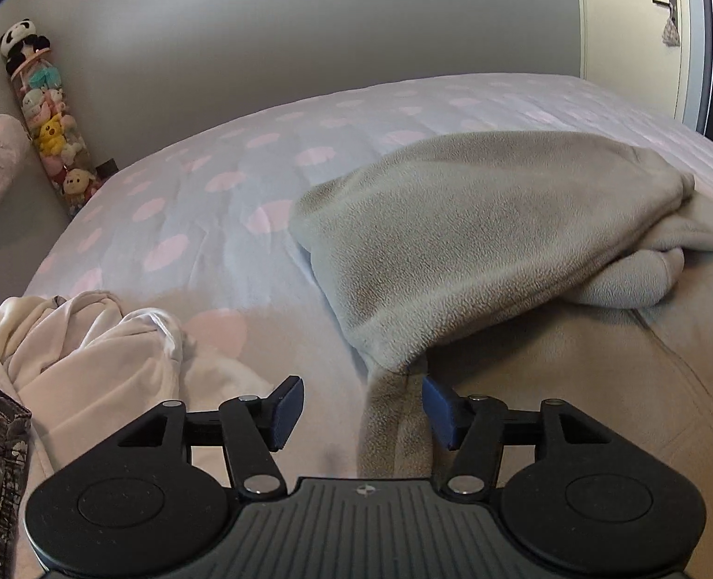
Q: Give the depth of the spot at pixel [95, 429] relative to the camera. Give it in cm. Number only.
A: 16.9
Q: Locate a beige fleece garment with one point. Not visible? Then just say "skip".
A: [480, 232]
